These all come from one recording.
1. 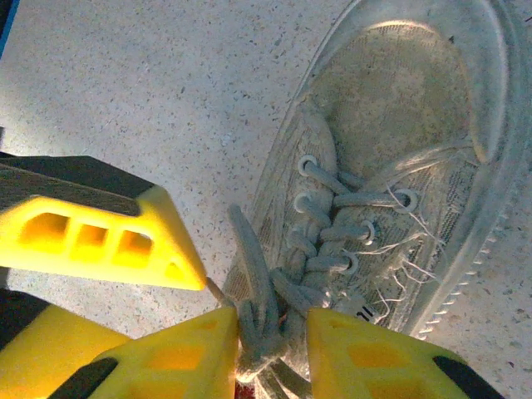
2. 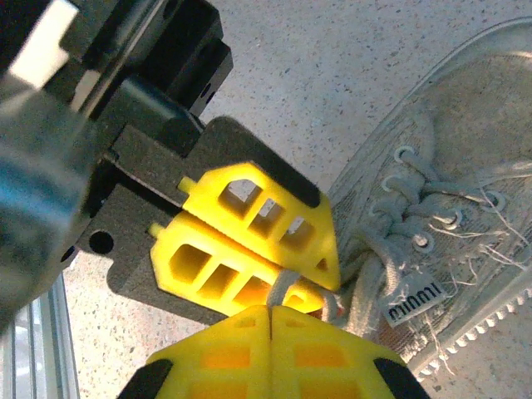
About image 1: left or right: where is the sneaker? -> right
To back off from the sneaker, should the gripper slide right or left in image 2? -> left
